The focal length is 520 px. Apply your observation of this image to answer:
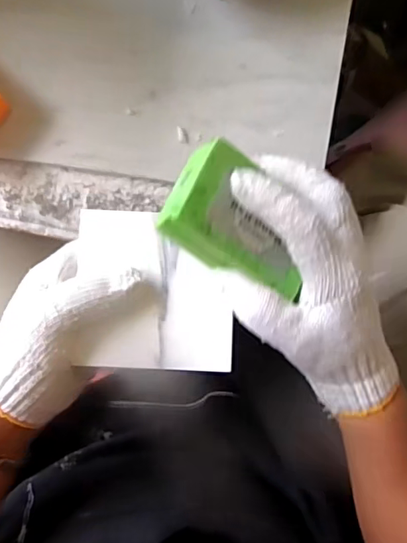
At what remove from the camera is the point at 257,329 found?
310mm

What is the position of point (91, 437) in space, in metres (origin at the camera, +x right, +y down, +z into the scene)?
(-0.101, 0.151, 0.448)

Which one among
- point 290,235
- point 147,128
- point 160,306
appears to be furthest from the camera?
point 147,128

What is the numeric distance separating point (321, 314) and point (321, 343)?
1.7 cm

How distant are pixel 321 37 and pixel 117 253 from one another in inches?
9.57

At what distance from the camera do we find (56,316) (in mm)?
299

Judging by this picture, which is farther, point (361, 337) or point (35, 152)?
point (35, 152)

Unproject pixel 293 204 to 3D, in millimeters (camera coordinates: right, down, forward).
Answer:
(49, -35, 289)

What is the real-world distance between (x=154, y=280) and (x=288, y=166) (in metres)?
0.105

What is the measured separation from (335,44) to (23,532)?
448 millimetres

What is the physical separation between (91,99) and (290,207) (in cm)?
21.2

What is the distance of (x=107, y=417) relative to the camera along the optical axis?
1.482ft

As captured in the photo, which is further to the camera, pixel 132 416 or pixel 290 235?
pixel 132 416

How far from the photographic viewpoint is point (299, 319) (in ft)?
0.999

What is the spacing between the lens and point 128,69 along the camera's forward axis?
0.417 metres

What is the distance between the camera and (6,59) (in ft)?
1.378

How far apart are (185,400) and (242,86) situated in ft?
0.875

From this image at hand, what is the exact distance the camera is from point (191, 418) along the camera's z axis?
1.480 ft

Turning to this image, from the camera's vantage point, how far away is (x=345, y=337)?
0.307 m

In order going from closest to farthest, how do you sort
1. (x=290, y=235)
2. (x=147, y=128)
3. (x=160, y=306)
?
1. (x=290, y=235)
2. (x=160, y=306)
3. (x=147, y=128)

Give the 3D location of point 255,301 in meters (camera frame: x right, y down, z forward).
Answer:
(0.030, 0.019, 0.306)

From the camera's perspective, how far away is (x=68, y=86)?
16.49 inches
